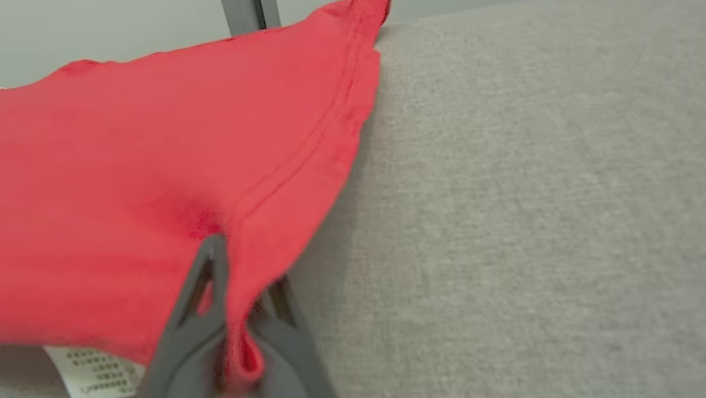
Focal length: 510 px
* **more distant: pixel (629,255) or pixel (123,285):** Pixel (629,255).
* **pixel (123,285)–the care label seen at (94,373) distance:** 30 millimetres.
* **estimated 3D distance, pixel (417,115) to pixel (445,146):** 26 millimetres.
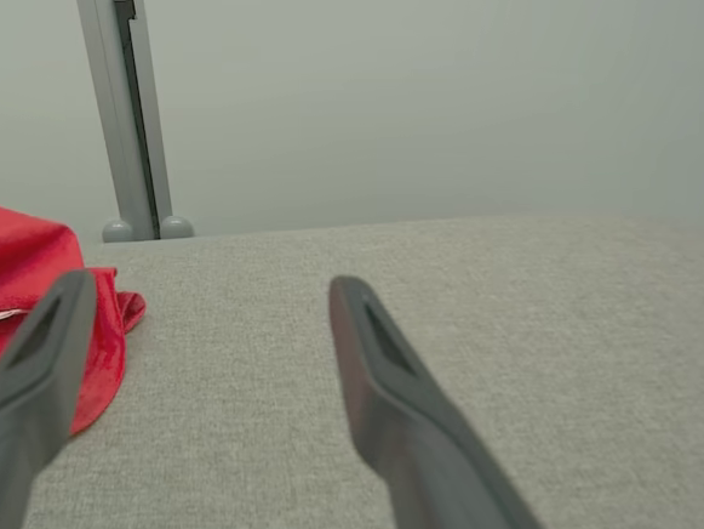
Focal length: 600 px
* **more distant: pixel (555,516) or pixel (448,11):** Pixel (448,11).
* **pixel (555,516)–pixel (23,228) distance:** 249 millimetres.
* **estimated 3D distance, pixel (581,511) to pixel (448,11):** 508 millimetres.
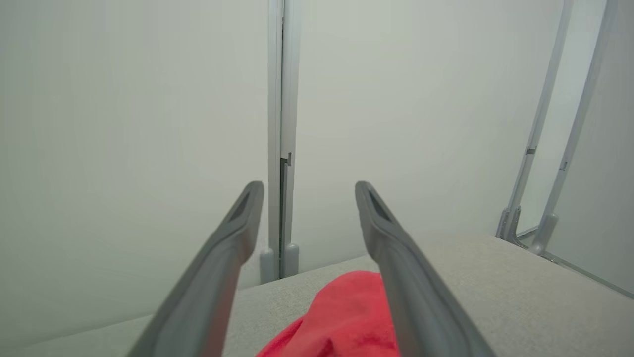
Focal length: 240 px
* **more distant: pixel (494,318) or pixel (224,99):** Pixel (224,99).
* **pixel (488,179)–pixel (494,318) distance:** 775 millimetres.
* **estimated 3D distance, pixel (426,115) to pixel (224,99):** 563 millimetres.
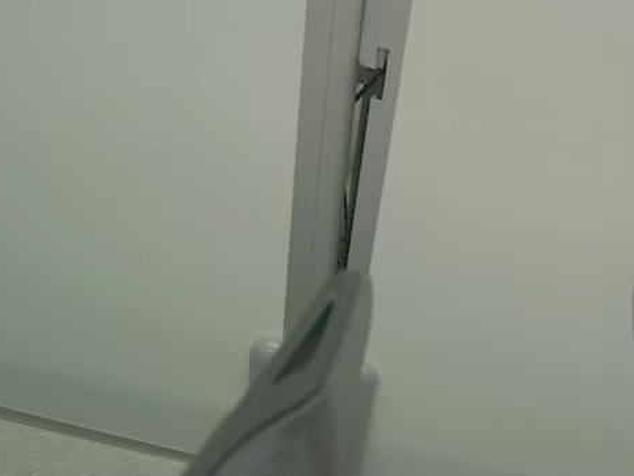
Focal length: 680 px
* **more distant: pixel (546,170) or pixel (139,409):** Pixel (139,409).
* **pixel (29,88)–pixel (281,60) distance:** 191 millimetres.
* **estimated 3D distance, pixel (139,409) to pixel (228,173):** 260 millimetres.
